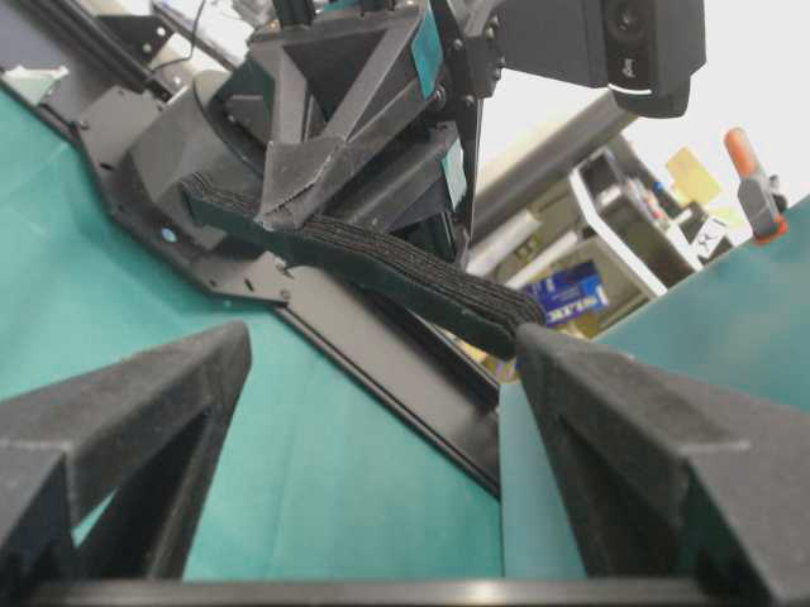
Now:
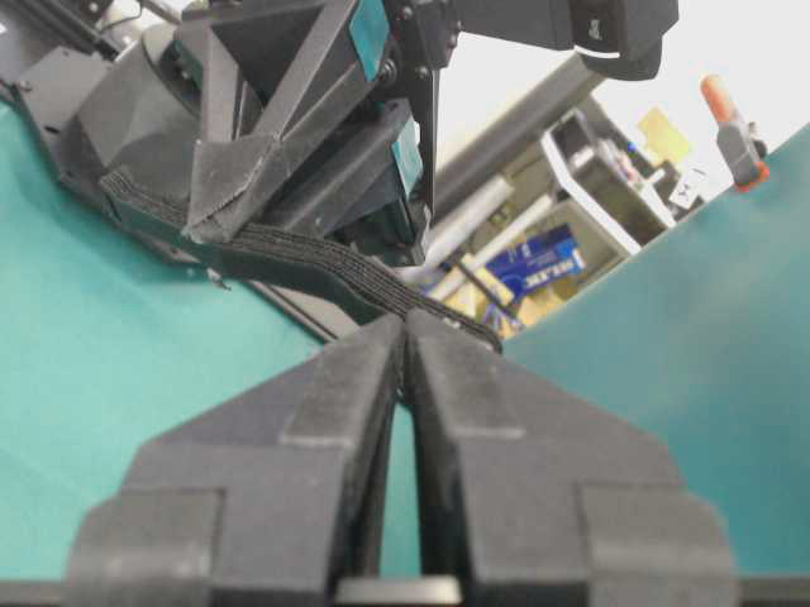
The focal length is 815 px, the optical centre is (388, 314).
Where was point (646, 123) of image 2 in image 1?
[674, 163]
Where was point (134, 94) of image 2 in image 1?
[184, 135]
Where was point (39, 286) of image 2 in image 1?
[90, 313]
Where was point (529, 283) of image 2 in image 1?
[552, 318]
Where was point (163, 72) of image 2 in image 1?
[212, 115]
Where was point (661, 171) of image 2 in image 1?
[688, 211]
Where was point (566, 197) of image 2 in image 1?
[592, 235]
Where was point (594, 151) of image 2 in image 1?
[621, 190]
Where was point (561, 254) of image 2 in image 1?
[585, 290]
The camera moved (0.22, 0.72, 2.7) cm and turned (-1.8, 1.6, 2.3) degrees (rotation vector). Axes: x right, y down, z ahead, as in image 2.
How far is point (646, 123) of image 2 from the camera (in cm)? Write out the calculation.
Match in image 1: (674, 163)
Lens distortion: small
Without the rotation = (674, 163) rotated by (1.8, -1.6, -2.3) degrees = (644, 127)
Parallax in y = 127 - 123 = 4 px, too small to triangulate
Depth by eye: about 285.2 cm
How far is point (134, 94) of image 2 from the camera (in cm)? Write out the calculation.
Match in image 1: (184, 135)
Lens distortion: small
Without the rotation = (184, 135) rotated by (1.8, -1.6, -2.3) degrees = (150, 115)
Parallax in y = 115 - 94 = 21 px
Pixels from centre = 115 - 314 = -199 px
Depth = (focal length * move down - pixels from centre * move ahead) / parallax = (815 * 0.72 - (-199) * 2.7) / 21 = (586.8 - (-537.3)) / 21 = 1124.1 / 21 = 53.5 cm
